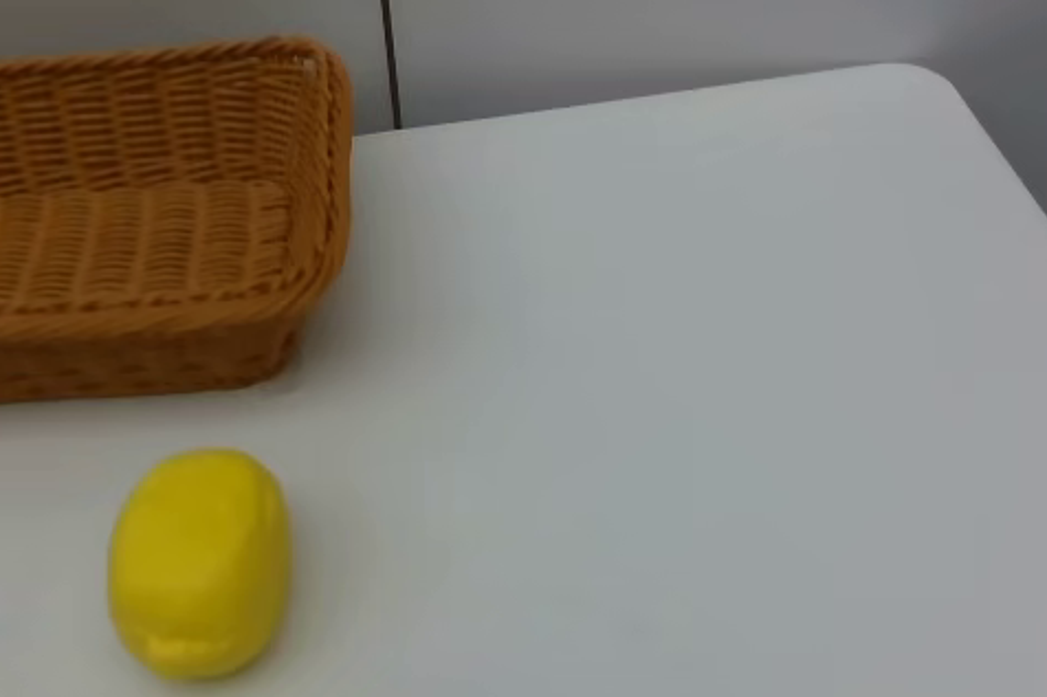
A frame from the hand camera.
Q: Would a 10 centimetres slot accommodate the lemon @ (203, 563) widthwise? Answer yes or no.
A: Yes
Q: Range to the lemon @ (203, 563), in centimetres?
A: Roughly 41.9 centimetres
